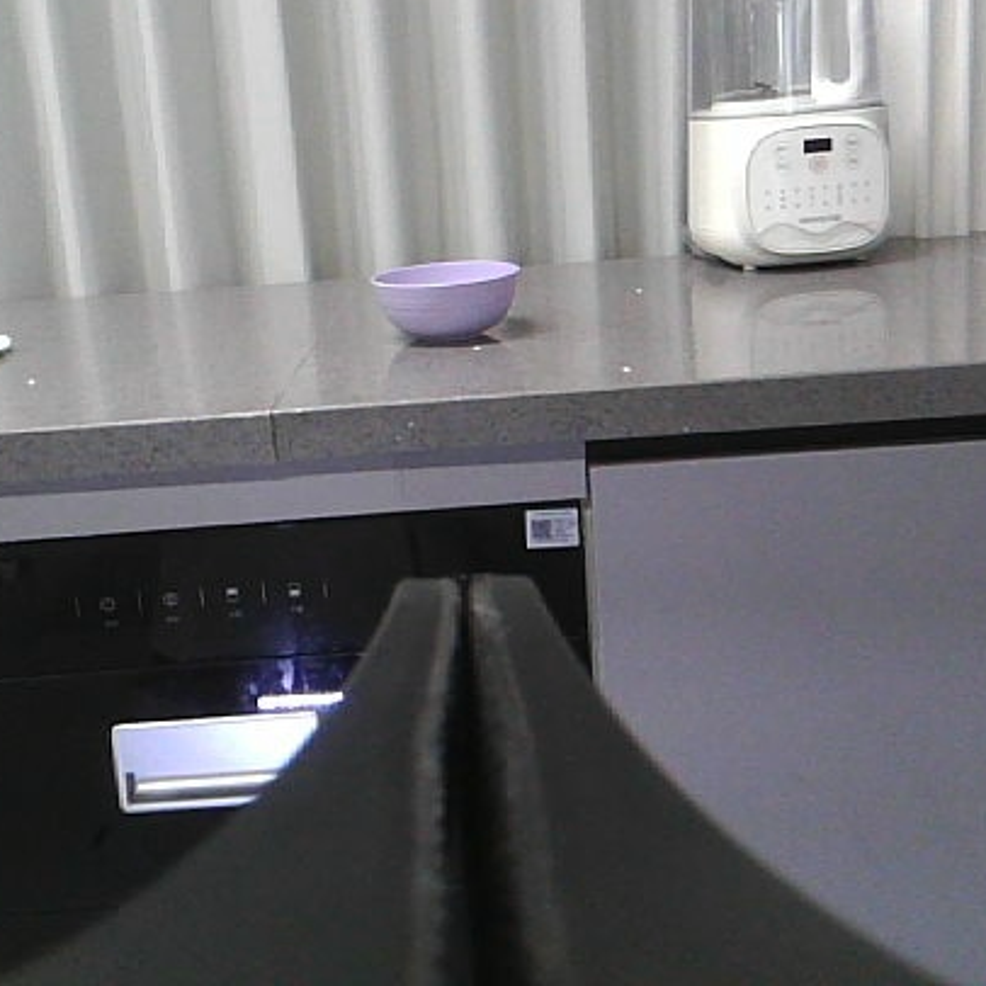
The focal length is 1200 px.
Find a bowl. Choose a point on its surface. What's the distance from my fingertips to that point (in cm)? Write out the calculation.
Where the fingertips would meet: pixel (474, 665), depth ≈ 12.0 cm
Bowl: pixel (438, 299), depth ≈ 102.1 cm
Forward = object depth - fingertip depth = 102.1 - 12.0 = 90.1 cm
Right of the fingertips ≈ -3.0 cm
Down from the fingertips ≈ -8.5 cm
Distance = sqrt(forward^2 + right^2 + down^2) = sqrt(90.1^2 + (-3.0)^2 + (-8.5)^2) = 90.5 cm
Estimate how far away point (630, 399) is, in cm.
86.9
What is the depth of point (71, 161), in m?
1.476
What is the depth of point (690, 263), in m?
1.391
